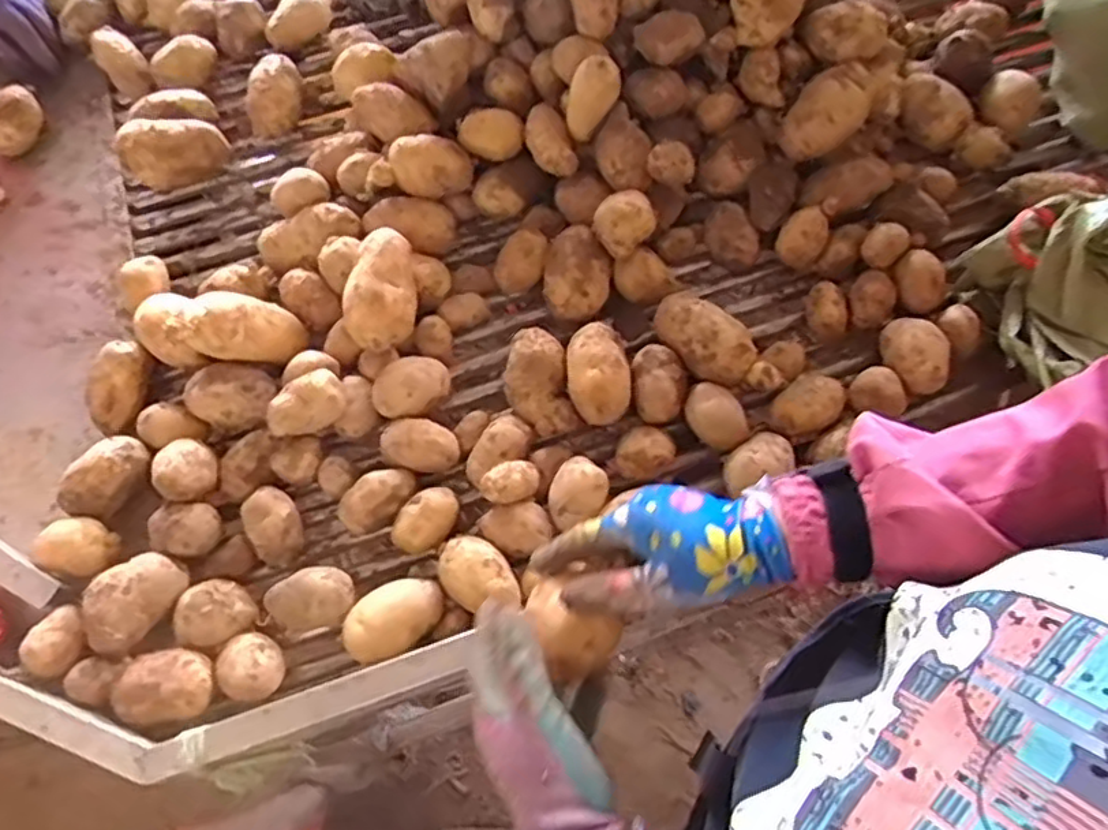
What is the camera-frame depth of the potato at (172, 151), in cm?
83.7
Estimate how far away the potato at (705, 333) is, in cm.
71.7
